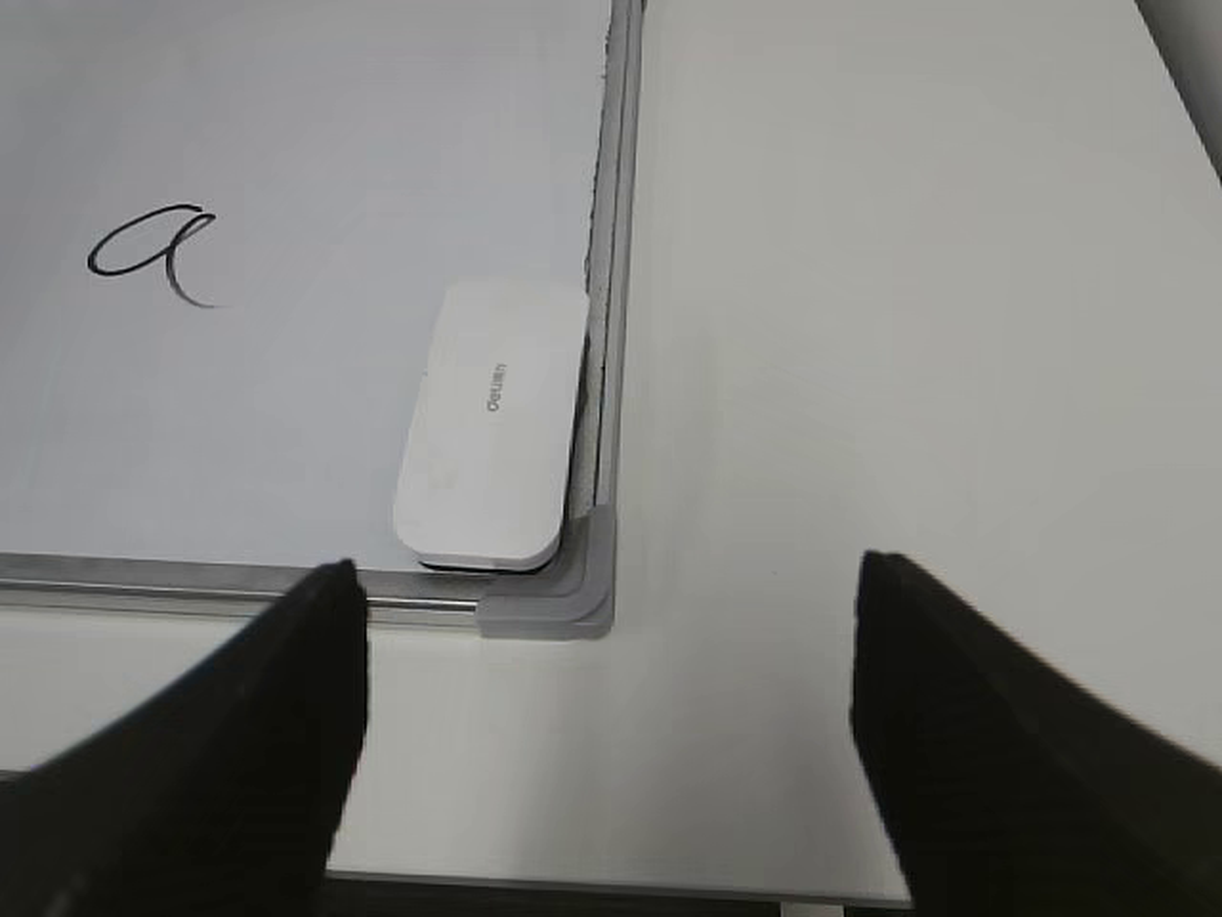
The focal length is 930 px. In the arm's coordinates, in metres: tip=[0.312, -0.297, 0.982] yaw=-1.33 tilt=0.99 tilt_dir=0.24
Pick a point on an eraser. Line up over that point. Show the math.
Eraser: pixel (491, 426)
Going straight down, the gripper lands at: (590, 858)
Offset right in the image: about -0.038 m
Offset up in the image: about 0.144 m
Image right, in the arm's axes = (cos(yaw), sin(yaw)) = (cos(-1.33), sin(-1.33)) = (0.238, -0.971)
Image up, in the arm's axes = (-sin(yaw), cos(yaw)) = (0.971, 0.238)
Move = offset right * image right + offset up * image up = -0.038 * (0.238, -0.971) + 0.144 * (0.971, 0.238) = (0.131, 0.071) m
New position = tip + move = (0.312, -0.297) + (0.131, 0.071) = (0.443, -0.226) m
Length of the move = sqrt(0.131^2 + 0.071^2) = 0.149 m
Lined up to begin with (within 0.02 m)? 0.149 >= 0.02, so no
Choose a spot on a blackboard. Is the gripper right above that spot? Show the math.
Blackboard: pixel (346, 172)
Going straight down, the gripper lands at: (590, 858)
Offset right in the image: about -0.125 m
Offset up in the image: about 0.326 m
Image right, in the arm's axes = (cos(yaw), sin(yaw)) = (cos(-1.33), sin(-1.33)) = (0.238, -0.971)
Image up, in the arm's axes = (-sin(yaw), cos(yaw)) = (0.971, 0.238)
Move = offset right * image right + offset up * image up = -0.125 * (0.238, -0.971) + 0.326 * (0.971, 0.238) = (0.287, 0.199) m
New position = tip + move = (0.312, -0.297) + (0.287, 0.199) = (0.599, -0.098) m
Length of the move = sqrt(0.287^2 + 0.199^2) = 0.349 m
Lined up (within 0.02 m)? 0.349 >= 0.02, so no
